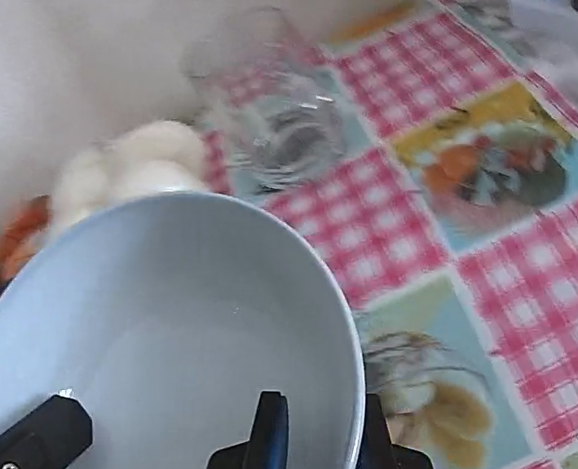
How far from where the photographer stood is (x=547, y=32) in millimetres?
354

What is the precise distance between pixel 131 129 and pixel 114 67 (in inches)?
3.16

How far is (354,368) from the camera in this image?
0.352 feet

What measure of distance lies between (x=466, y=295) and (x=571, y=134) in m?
0.140

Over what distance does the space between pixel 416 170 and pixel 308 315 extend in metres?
0.232

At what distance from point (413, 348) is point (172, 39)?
0.397 m

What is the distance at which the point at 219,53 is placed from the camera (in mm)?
342

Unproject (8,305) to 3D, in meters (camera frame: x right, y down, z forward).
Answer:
(-0.094, 0.022, 0.148)

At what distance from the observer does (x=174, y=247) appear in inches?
5.93

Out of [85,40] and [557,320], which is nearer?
[557,320]

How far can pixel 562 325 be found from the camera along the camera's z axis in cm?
23.3

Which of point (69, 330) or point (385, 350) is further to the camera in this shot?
point (385, 350)

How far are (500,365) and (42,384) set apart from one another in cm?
21.3

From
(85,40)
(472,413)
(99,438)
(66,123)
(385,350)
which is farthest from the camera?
(66,123)

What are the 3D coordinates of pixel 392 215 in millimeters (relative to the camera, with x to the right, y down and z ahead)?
(68, -13, 323)

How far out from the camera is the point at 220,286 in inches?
5.88

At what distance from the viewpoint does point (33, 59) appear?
456 mm

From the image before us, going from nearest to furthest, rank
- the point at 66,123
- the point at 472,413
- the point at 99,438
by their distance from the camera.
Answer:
the point at 99,438 → the point at 472,413 → the point at 66,123

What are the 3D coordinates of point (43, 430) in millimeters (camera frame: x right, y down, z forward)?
(-73, 56, 126)

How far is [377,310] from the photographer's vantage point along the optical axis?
28.9cm

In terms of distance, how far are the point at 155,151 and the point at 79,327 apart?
0.247m

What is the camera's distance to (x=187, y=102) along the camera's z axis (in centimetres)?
54.2

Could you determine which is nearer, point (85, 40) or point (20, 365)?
point (20, 365)
